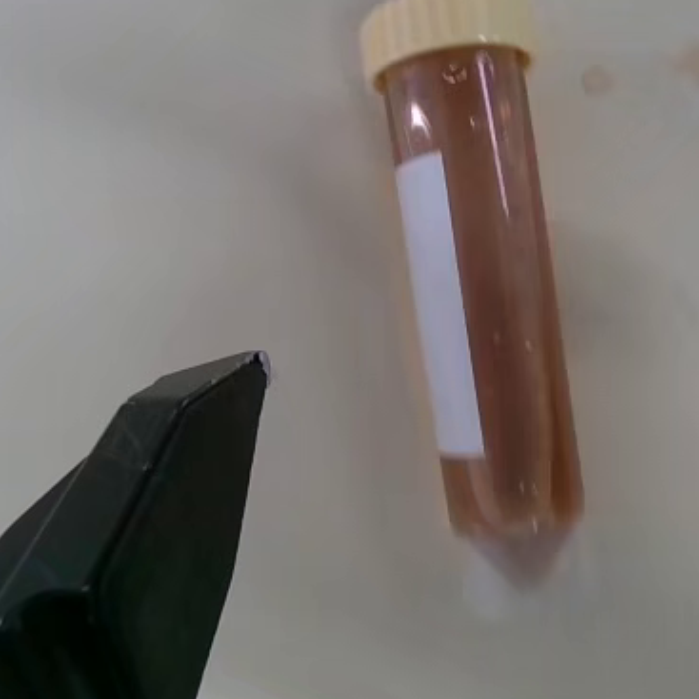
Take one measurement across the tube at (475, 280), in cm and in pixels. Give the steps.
True size ≈ 2.8 cm
Edges: (412, 287), (553, 272)
Size in pixels = √((553 − 412)² + (287 − 272)²) = 142 px
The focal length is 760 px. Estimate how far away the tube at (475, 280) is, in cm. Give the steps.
Distance from the camera = focal length × true size / size in pixels = 760 × 2.8 / 142 = 15.0 cm
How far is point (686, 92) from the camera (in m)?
0.160
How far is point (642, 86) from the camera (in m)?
0.161
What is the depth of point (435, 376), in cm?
14.7
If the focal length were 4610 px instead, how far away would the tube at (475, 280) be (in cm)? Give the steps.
Distance from the camera = focal length × true size / size in pixels = 4610 × 2.8 / 142 = 90.9 cm
